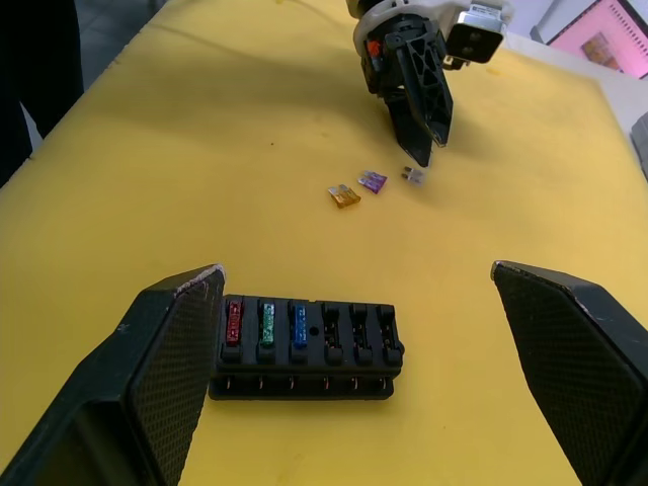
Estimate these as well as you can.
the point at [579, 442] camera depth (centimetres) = 7
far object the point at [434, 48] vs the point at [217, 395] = point at [434, 48]
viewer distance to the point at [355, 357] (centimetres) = 18
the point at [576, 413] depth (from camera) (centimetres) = 7
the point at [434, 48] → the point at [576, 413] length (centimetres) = 29
